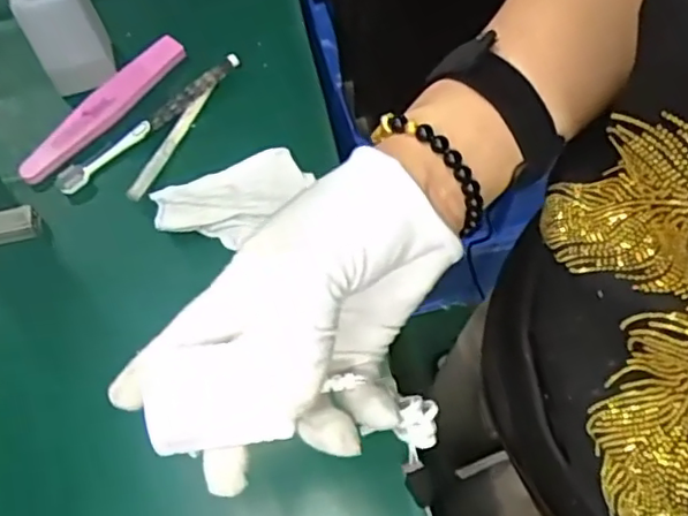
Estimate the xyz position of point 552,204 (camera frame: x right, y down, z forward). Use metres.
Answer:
(0.097, -0.025, 0.327)

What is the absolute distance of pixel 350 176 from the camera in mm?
292

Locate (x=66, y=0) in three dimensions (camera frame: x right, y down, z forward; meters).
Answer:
(-0.210, -0.194, 0.523)

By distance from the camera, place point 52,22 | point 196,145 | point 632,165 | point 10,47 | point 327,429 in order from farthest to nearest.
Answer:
point 10,47 → point 196,145 → point 52,22 → point 327,429 → point 632,165

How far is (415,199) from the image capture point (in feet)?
0.92

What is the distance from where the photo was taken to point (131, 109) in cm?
59.0

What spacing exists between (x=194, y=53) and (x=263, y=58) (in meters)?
0.06

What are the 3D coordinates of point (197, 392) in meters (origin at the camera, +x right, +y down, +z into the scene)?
(-0.060, 0.055, 0.287)

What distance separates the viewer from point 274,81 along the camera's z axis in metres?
0.62

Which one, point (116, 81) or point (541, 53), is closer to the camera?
point (541, 53)

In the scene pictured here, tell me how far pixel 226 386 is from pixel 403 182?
0.362 feet

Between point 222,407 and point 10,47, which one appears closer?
point 222,407

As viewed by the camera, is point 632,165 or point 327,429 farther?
point 327,429

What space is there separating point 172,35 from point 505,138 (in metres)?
0.41

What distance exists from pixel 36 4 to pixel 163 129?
132mm

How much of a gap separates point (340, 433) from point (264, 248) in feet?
0.28

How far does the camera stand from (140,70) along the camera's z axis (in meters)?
0.60

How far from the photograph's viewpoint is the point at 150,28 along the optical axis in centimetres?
64.7

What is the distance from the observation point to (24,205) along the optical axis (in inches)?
21.94

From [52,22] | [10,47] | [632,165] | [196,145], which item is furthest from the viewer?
[10,47]

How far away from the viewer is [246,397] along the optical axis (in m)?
0.29

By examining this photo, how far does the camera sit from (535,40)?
0.32 metres

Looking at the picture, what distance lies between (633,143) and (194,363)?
185mm
